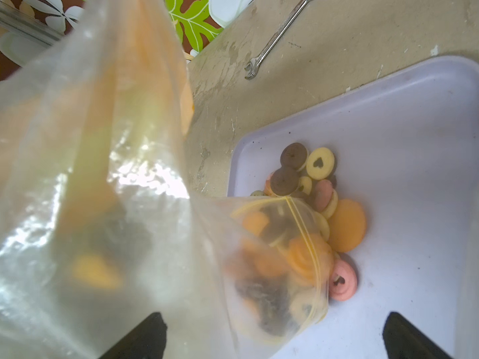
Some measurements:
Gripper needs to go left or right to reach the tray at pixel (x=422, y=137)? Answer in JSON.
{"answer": "right"}
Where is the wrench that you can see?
The wrench is on the table, next to the tray.
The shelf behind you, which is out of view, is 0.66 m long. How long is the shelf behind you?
The shelf behind you is 0.66 m long.
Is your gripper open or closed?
It looks open
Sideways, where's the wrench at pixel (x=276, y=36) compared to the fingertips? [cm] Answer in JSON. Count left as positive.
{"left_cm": -0.2}
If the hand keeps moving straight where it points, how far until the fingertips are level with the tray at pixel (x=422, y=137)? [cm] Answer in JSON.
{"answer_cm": 10.9}
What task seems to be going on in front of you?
Emptying a plastic bag
